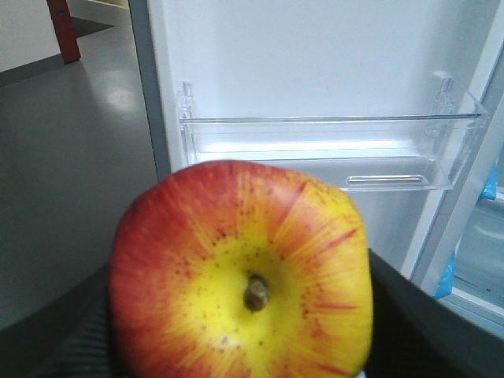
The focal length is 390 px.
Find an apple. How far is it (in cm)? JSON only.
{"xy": [240, 279], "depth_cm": 9.1}
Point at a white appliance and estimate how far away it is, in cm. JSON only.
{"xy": [372, 96], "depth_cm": 42.6}
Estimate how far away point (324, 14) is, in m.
0.376
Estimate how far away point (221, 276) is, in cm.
8.9
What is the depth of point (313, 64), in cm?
40.2
